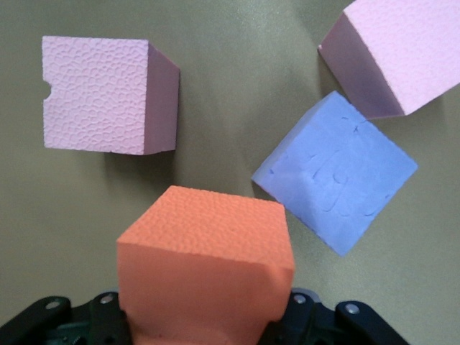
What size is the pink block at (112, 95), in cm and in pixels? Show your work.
Physical span: about 7.6 cm
Opposite edges: (50, 93), (177, 98)
Span in pixels = sqrt((177 - 50)^2 + (98 - 93)^2) = 127 px
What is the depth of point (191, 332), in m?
0.10
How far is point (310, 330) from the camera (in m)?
0.10
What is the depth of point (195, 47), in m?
0.20
